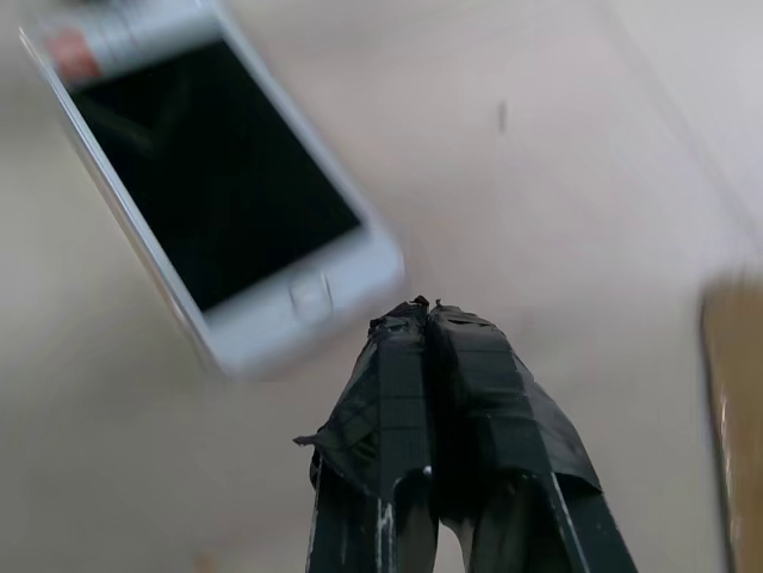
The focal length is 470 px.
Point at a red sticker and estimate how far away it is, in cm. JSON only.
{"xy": [69, 53], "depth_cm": 14.0}
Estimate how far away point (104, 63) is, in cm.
14.1
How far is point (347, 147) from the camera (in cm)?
14.8
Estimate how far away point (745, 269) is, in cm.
16.4
